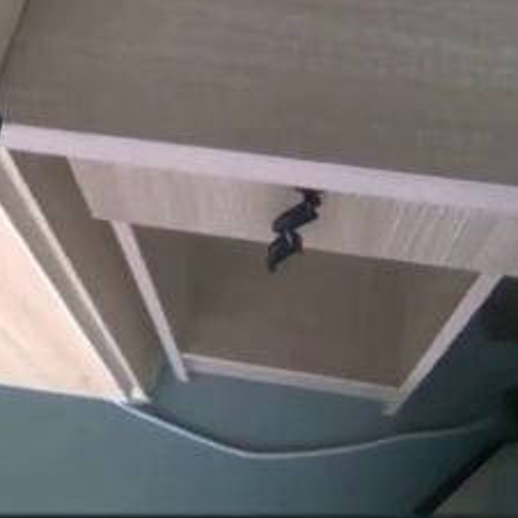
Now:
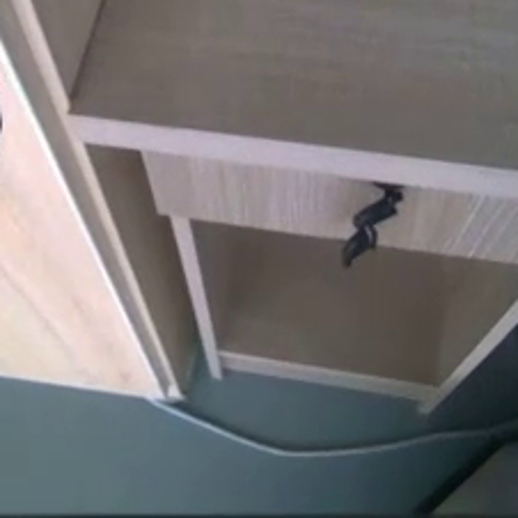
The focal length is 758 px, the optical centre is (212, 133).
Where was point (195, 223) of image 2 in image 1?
[136, 227]
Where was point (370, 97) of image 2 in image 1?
[285, 102]
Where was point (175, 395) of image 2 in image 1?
[140, 397]
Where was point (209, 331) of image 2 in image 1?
[168, 334]
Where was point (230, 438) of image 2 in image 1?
[195, 441]
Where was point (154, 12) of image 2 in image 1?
[76, 17]
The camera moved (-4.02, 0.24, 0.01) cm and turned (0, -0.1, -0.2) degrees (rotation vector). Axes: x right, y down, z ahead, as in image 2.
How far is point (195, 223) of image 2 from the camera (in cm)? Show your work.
In image 1: (136, 227)
Lens distortion: small
Corrected for the turn = (136, 227) rotated by (0, 0.1, 0.2) degrees = (137, 227)
Disparity in x = 137 - 195 = -58 px
Pixels from centre = 137 - 212 = -75 px
Depth = (focal length * move right - pixels from centre * move ahead) / disparity = (758 * (-4.02) - (-75) * 0.01) / (-58) = (-3047.16 - (-0.75)) / (-58) = -3046.41 / (-58) = 52.5 cm
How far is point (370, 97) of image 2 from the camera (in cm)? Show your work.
In image 1: (285, 102)
Lens distortion: small
Corrected for the turn = (285, 102) rotated by (0, 0.1, 0.2) degrees = (286, 102)
Disparity in x = 286 - 370 = -84 px
Pixels from centre = 286 - 212 = 74 px
Depth = (focal length * move right - pixels from centre * move ahead) / disparity = (758 * (-4.02) - 74 * 0.01) / (-84) = (-3047.16 - 0.74) / (-84) = -3047.9 / (-84) = 36.3 cm
